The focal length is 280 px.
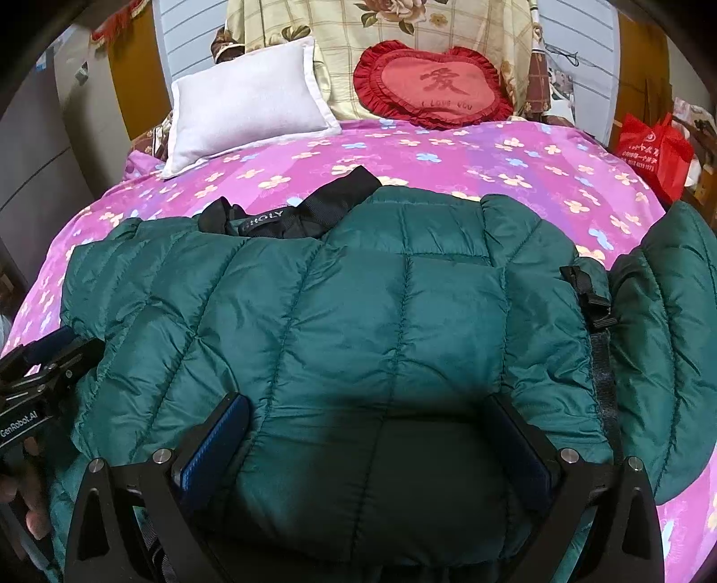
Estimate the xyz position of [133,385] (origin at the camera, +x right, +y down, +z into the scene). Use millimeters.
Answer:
(-102, 30, 91)

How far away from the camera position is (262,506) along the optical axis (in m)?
0.078

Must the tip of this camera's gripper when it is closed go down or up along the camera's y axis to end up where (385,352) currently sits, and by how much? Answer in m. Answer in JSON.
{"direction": "up", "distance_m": 0.023}

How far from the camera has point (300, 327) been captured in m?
0.112

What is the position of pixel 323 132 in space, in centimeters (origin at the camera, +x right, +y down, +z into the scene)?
(-7.9, -40.0, 49.5)

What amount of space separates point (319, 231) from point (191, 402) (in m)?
0.124

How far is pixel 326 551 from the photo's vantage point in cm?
6.7

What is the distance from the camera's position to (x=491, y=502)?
74mm

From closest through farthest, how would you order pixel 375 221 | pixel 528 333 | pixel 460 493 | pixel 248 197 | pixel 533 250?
pixel 460 493
pixel 528 333
pixel 533 250
pixel 375 221
pixel 248 197

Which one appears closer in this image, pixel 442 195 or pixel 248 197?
pixel 442 195

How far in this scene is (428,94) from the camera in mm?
528

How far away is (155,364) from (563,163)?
619mm

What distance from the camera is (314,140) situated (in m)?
0.432

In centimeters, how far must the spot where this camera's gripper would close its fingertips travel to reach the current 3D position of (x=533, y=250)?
13.1

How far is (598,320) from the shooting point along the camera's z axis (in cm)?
9.4

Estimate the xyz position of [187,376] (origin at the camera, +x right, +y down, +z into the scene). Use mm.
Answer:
(-75, 25, 102)

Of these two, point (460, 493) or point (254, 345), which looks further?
point (254, 345)

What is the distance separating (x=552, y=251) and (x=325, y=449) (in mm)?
166

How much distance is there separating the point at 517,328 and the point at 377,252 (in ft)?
0.251

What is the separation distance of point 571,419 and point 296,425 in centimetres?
11.0

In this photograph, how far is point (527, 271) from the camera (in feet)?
0.430

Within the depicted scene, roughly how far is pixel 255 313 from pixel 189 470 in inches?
2.77

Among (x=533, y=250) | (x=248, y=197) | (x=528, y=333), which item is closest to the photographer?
(x=528, y=333)

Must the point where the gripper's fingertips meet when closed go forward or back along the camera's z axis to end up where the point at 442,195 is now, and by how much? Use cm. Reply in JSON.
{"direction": "forward", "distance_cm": 6.1}

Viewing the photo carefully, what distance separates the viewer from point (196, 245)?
142 mm

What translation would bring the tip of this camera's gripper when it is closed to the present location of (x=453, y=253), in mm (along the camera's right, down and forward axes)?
(53, -75, 23)

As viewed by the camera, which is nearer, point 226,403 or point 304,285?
point 226,403
